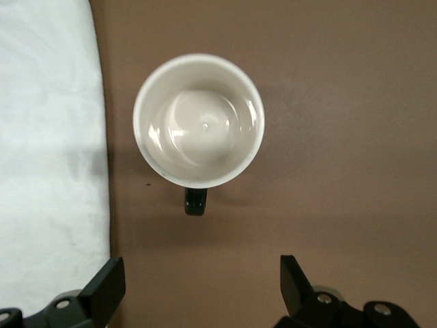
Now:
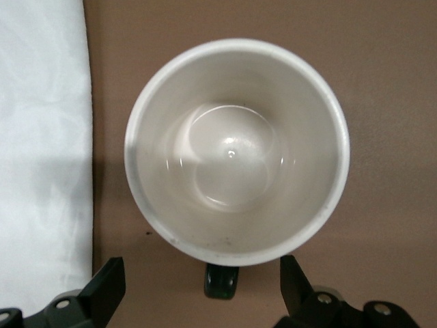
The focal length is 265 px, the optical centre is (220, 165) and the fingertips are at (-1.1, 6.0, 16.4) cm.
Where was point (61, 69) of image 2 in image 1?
[80, 68]
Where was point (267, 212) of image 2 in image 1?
[228, 163]
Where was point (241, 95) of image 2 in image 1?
[209, 84]
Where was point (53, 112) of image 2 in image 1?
[76, 99]
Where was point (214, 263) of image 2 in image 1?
[188, 187]
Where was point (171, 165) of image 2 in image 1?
[163, 136]
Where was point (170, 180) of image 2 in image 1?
[162, 145]
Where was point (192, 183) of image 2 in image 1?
[179, 147]
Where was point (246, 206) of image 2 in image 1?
[215, 162]
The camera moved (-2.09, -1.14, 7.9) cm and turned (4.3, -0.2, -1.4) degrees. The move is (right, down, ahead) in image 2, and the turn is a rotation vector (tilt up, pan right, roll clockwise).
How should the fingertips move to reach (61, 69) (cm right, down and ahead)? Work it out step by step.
In image 1: (80, 68)
Lens distortion: small
With the camera's turn undone = (80, 68) rotated by (-4.3, 0.2, 1.4) degrees = (87, 87)
Parallax in x = 87 - 61 = 26 px
Pixels from centre = 87 - 220 = -133 px
Depth = (focal length * move right - pixels from centre * move ahead) / parallax = (265 * (-2.09) - (-133) * 7.9) / 26 = (-553.85 - (-1050.7)) / 26 = 496.85 / 26 = 19.1 cm
Right of the camera: about -11.6 cm
Down from the camera: about -7.0 cm
Offset = (right, down, depth) - fingertips = (-11.6, -7.0, 19.1) - (-1.1, 6.0, 16.4) = (-10.5, -13.0, 2.7) cm
Is that point where the fingertips would close? no
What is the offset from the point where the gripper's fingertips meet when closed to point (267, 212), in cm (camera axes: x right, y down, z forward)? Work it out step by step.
In image 1: (228, 163)
Lens distortion: small
With the camera's turn undone = (228, 163) rotated by (-4.3, 0.2, 1.4) degrees = (229, 183)
Parallax in x = 229 - 267 = -38 px
Pixels from centre = 229 - 220 = 9 px
Depth = (focal length * move right - pixels from centre * move ahead) / parallax = (265 * (-2.09) - 9 * 7.9) / (-38) = (-553.85 - 71.1) / (-38) = -624.95 / (-38) = 16.4 cm
Right of the camera = (x - centre x) * depth / focal length = (267 - 220) * 16.4 / 265 = 2.9 cm
Down from the camera = (y - centre y) * depth / focal length = (212 - 165) * 16.4 / 265 = 2.9 cm
Offset = (right, down, depth) - fingertips = (2.9, 2.9, 16.4) - (-1.1, 6.0, 16.4) = (4.0, -3.1, 0.0) cm
Is that point where the fingertips would close? no
